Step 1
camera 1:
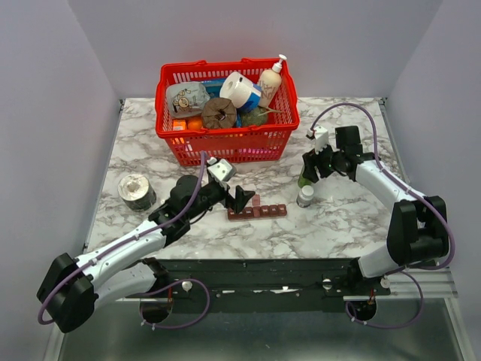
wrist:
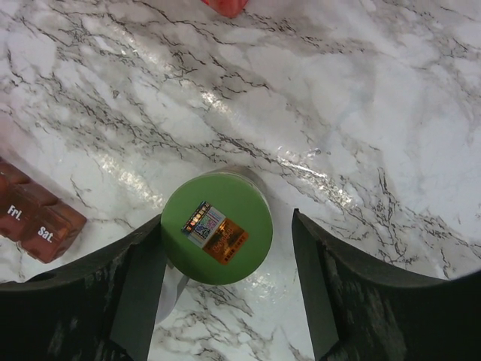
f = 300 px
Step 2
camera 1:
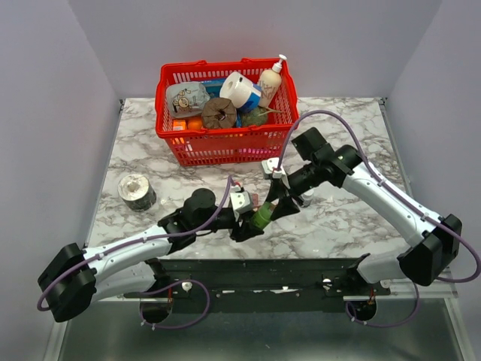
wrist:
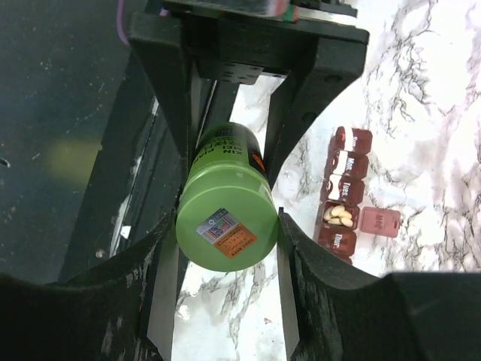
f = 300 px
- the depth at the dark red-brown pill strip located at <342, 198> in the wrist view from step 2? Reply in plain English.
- The depth of the dark red-brown pill strip located at <342, 198> in the wrist view from step 2 is 32.4 cm.
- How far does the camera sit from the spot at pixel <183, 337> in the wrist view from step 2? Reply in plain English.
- The picture puts the spot at pixel <183, 337> in the wrist view from step 2 at a depth of 34.7 cm.
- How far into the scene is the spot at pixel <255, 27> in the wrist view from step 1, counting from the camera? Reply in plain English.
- From the lens, the spot at pixel <255, 27> in the wrist view from step 1 is about 22.1 cm away.
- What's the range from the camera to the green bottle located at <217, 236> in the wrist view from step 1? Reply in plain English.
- By my estimate, the green bottle located at <217, 236> in the wrist view from step 1 is 12.7 cm from the camera.
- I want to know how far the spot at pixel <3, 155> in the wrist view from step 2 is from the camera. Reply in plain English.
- In camera coordinates, the spot at pixel <3, 155> in the wrist view from step 2 has a depth of 40.8 cm.
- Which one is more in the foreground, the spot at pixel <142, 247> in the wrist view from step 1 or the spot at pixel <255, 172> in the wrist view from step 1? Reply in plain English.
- From the camera's viewpoint, the closer of the spot at pixel <142, 247> in the wrist view from step 1 and the spot at pixel <255, 172> in the wrist view from step 1 is the spot at pixel <142, 247> in the wrist view from step 1.
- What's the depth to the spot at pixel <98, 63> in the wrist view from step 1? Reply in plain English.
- The camera sees the spot at pixel <98, 63> in the wrist view from step 1 at a depth of 23.0 cm.
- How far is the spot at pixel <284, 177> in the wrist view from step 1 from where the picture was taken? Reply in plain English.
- From the lens, the spot at pixel <284, 177> in the wrist view from step 1 is about 23.0 cm away.
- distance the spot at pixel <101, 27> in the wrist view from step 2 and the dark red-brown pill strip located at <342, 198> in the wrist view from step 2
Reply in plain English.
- The spot at pixel <101, 27> in the wrist view from step 2 and the dark red-brown pill strip located at <342, 198> in the wrist view from step 2 are 40.4 cm apart.
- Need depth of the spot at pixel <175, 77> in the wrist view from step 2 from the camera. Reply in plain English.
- The spot at pixel <175, 77> in the wrist view from step 2 is at a depth of 13.3 cm.
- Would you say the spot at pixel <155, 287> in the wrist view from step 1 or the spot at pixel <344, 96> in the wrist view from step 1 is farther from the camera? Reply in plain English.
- Of the spot at pixel <155, 287> in the wrist view from step 1 and the spot at pixel <344, 96> in the wrist view from step 1, the one with the larger depth is the spot at pixel <344, 96> in the wrist view from step 1.
